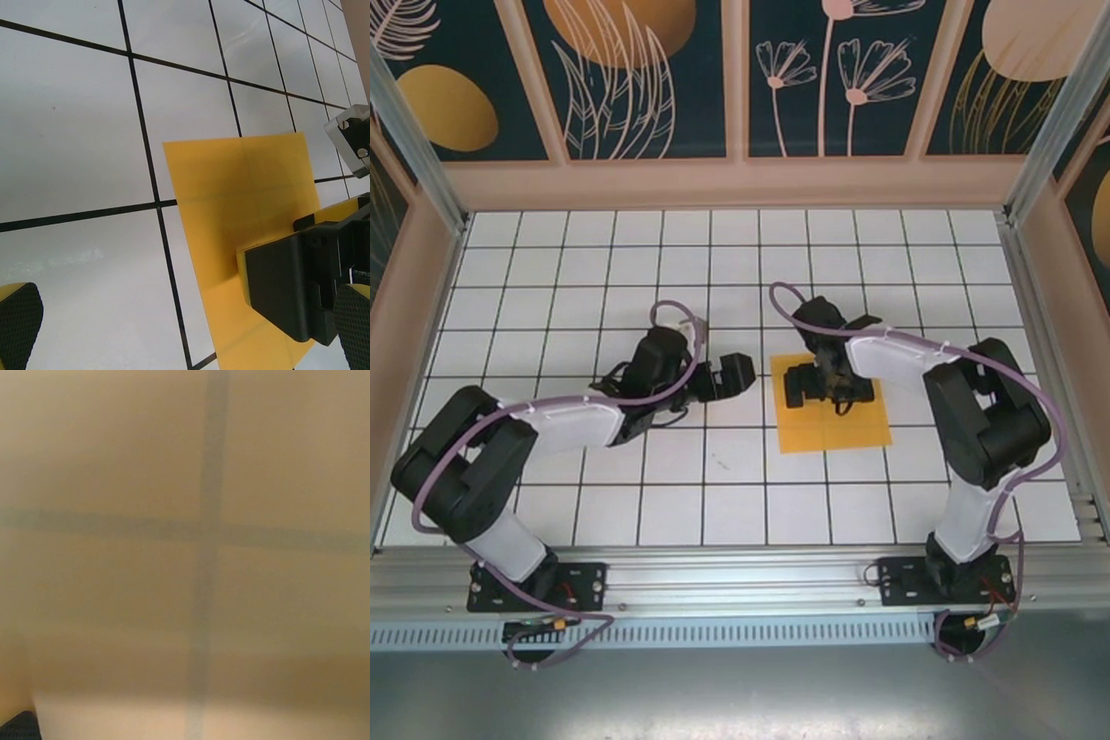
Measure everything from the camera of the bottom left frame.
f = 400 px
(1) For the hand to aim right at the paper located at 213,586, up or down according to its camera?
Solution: up
